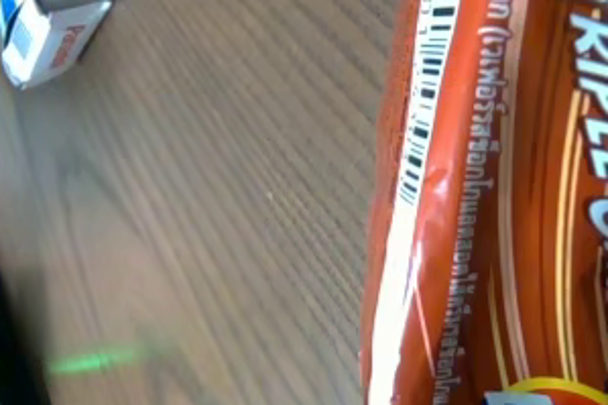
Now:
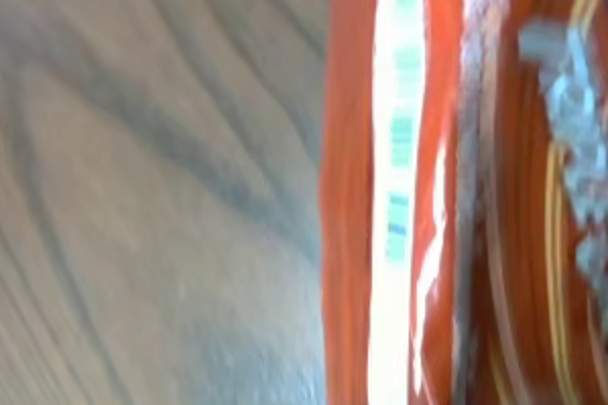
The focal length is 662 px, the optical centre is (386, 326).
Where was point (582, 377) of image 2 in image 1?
moved
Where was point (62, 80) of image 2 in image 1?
[180, 384]
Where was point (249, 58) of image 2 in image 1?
[270, 402]
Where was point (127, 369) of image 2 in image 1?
out of view
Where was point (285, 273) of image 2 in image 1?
out of view
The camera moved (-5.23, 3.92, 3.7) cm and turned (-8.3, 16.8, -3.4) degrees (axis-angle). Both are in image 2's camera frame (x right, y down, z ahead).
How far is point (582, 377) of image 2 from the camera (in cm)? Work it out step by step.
Same point in image 1: it moved, so can't triangulate
Depth ≈ 7.2 cm
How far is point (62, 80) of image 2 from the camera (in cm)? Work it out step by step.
Same point in image 1: (180, 384)
Lens distortion: small
With the camera's turn undone = (180, 384) rotated by (8.3, -16.8, 3.4) degrees = (-62, 268)
Disparity in y = 268 − 80 = 188 px
Pixels from centre = 268 − 326 = -58 px
Depth = (focal length × move down − pixels from centre × move ahead) ÷ disparity = (662 × 3.92 − (-58) × 3.7) ÷ 188 = (2595.04 − (-214.6)) ÷ 188 = 2809.64 ÷ 188 = 14.9 cm
